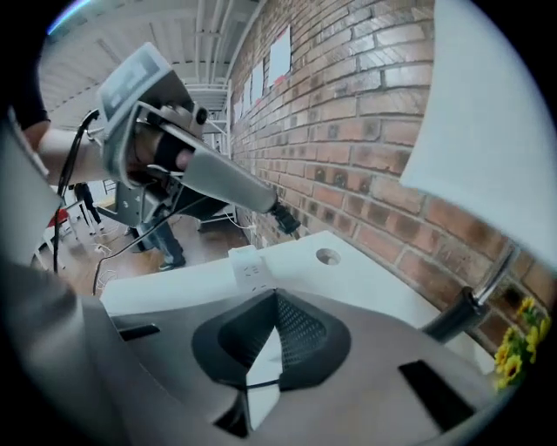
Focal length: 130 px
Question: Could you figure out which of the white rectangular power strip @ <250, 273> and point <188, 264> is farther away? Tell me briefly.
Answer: Point <188, 264> is farther.

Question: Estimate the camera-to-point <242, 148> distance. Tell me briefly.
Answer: Roughly 1095 mm from the viewpoint.

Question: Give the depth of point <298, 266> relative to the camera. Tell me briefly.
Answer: 258 mm.

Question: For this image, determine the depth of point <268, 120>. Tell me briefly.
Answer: I'd estimate 590 mm.

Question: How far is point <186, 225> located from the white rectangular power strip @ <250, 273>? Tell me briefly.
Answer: Approximately 2123 mm.

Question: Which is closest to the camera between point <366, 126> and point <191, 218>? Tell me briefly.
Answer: Point <366, 126> is closer to the camera.

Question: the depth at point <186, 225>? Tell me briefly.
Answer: I'd say 1828 mm.

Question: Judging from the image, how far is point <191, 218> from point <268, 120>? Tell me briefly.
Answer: About 2079 mm, straight-line.

